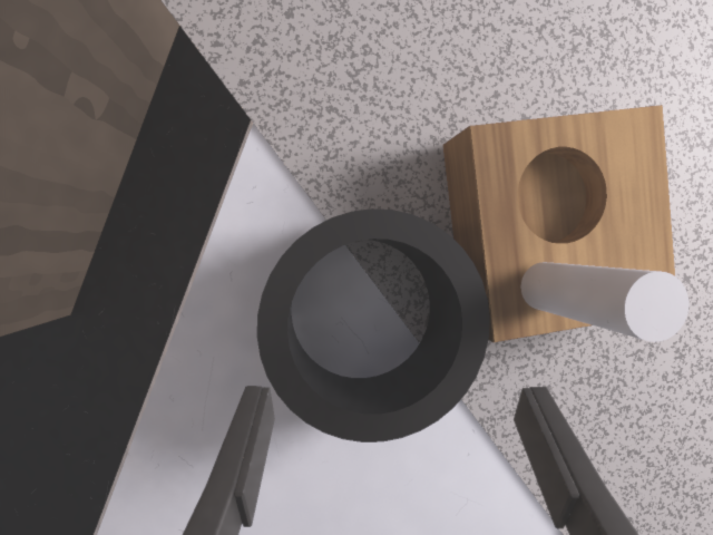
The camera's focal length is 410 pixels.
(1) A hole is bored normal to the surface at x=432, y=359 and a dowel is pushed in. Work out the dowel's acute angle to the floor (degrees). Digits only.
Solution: 0
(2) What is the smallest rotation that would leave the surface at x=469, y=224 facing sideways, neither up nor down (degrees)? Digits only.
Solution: 0
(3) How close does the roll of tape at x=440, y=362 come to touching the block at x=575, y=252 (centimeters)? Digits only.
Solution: 0.6
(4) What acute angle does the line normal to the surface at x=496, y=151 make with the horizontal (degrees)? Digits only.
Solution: 90
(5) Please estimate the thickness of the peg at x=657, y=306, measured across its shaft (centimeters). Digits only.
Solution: 2.3
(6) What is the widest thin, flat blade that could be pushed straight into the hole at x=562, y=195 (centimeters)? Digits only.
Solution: 4.6
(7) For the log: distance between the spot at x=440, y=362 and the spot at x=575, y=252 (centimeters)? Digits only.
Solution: 8.4
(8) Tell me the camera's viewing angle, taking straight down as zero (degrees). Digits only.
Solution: 8
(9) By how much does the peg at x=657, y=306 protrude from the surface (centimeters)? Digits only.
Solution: 6.4
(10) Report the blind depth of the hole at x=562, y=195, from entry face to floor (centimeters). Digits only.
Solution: 1.5
